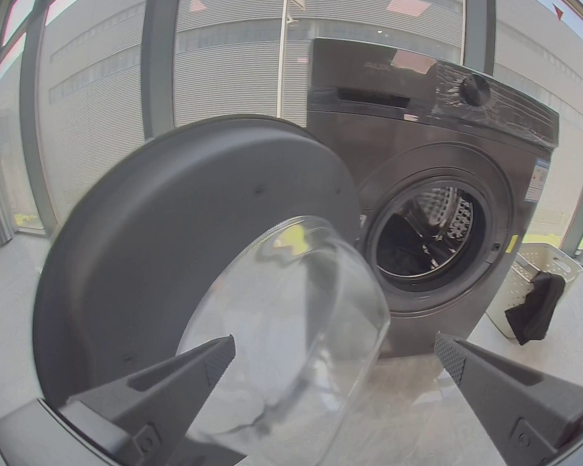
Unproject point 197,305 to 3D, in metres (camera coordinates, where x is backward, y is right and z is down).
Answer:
(-0.130, -0.061, 0.045)

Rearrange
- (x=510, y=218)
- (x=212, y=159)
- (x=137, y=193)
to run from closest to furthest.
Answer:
(x=137, y=193) < (x=212, y=159) < (x=510, y=218)

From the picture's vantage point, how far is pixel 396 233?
25.84 inches

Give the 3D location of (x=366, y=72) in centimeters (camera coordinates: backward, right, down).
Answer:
(-27.3, 10.8, -25.4)

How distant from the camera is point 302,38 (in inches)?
28.61

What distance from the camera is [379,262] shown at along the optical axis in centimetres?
58.3

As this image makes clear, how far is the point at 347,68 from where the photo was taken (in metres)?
0.275

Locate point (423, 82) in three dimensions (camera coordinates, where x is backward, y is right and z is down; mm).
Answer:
(-262, 207, -251)

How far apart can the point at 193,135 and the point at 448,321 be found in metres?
0.742

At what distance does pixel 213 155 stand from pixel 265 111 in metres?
0.950

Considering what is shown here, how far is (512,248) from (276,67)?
1108 millimetres

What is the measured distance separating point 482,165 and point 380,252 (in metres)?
0.375

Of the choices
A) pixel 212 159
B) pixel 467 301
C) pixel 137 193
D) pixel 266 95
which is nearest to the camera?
pixel 137 193

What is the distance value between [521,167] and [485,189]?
4.28 inches

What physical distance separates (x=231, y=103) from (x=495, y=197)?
1.065 m

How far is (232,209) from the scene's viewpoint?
134 mm

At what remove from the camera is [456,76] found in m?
0.247

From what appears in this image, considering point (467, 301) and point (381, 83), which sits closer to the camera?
point (381, 83)

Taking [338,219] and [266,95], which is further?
[266,95]

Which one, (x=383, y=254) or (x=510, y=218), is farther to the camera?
(x=383, y=254)

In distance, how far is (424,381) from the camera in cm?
53.1

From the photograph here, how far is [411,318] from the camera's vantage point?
20.34 inches

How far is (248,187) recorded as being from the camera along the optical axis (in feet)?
0.456
